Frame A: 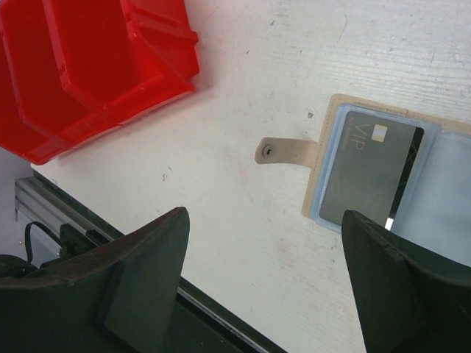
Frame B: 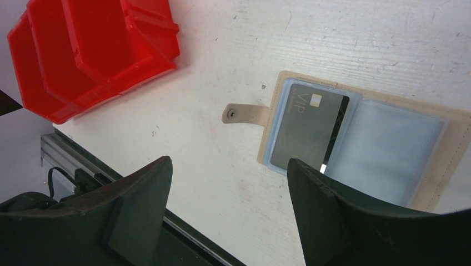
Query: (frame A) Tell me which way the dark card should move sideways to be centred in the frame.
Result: left
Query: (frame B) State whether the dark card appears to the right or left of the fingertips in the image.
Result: right
